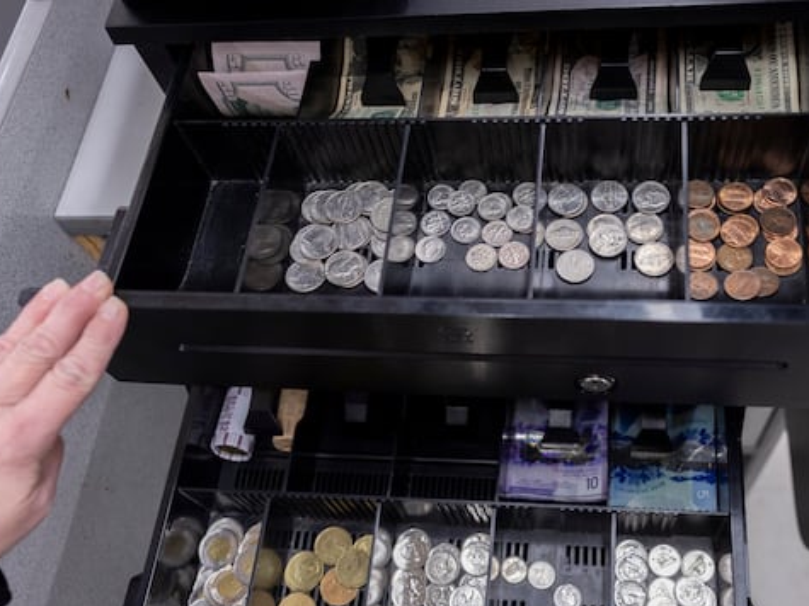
How wide should I open the fingers to get around the coin slot compartment at column 627, row 169?
[a] 80 millimeters [b] 29 millimeters [c] 57 millimeters [d] 40 millimeters
[a]
How far away does the us dollar bill at column 762, row 72 sit from the point where this was shot?
[a] 6470 millimeters [b] 3147 millimeters [c] 745 millimeters [d] 1531 millimeters
[c]
distance from camera to the coin slot compartment at column 627, row 169?
[a] 1549 millimeters [b] 776 millimeters
[b]
